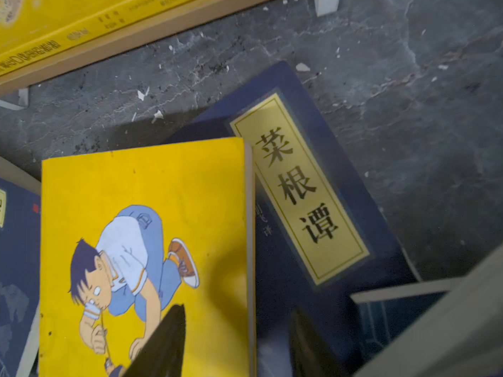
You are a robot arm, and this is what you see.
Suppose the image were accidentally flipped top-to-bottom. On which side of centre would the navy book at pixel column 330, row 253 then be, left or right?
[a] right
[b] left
[a]
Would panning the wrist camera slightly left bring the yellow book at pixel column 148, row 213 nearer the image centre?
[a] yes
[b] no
[a]
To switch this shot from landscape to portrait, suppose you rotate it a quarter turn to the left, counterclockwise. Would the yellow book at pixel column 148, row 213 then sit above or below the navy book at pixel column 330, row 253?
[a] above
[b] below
[b]
